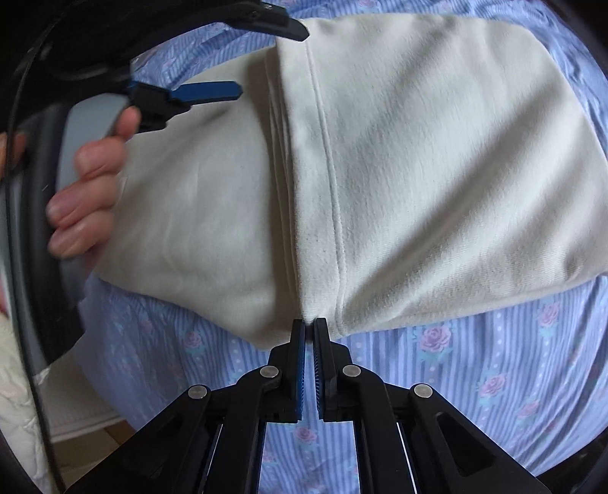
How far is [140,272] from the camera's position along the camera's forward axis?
196mm

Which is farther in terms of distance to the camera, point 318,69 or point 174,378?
point 174,378

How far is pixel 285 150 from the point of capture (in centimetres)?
14.6

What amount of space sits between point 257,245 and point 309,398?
0.119 meters

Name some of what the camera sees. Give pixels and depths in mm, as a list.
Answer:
- bed [494, 361]: 111 mm

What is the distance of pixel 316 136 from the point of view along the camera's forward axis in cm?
14.1

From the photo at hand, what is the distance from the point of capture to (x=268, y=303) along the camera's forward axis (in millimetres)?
155

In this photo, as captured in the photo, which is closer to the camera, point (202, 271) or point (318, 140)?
point (318, 140)

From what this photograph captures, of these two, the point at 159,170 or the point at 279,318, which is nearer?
the point at 279,318

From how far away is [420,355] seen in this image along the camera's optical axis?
0.423 feet

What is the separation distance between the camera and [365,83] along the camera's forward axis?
0.426 feet

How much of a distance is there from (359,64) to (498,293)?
189 mm

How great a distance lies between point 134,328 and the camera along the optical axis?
9.18 inches

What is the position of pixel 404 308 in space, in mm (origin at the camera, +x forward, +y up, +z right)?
(124, -27, 56)

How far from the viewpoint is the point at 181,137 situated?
0.614ft

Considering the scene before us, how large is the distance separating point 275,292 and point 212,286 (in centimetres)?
5.3

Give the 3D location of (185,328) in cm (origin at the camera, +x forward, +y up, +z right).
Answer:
(19.2, -6.4, -11.5)

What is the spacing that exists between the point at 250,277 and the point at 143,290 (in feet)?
0.481
